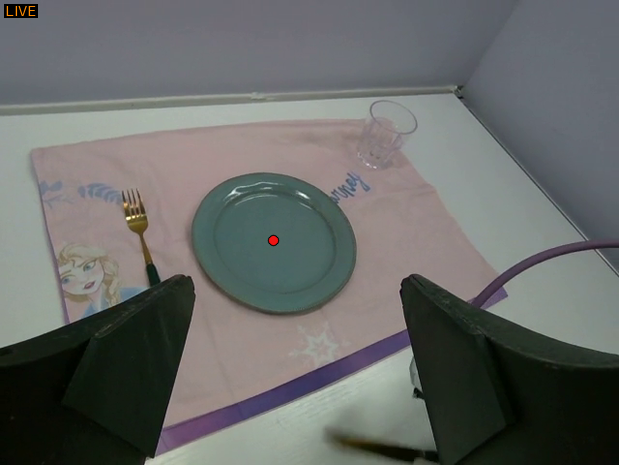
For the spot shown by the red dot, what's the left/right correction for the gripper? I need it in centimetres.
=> Left by 4.4 cm.
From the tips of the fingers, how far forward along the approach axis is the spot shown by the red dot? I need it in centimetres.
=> 23.7 cm.
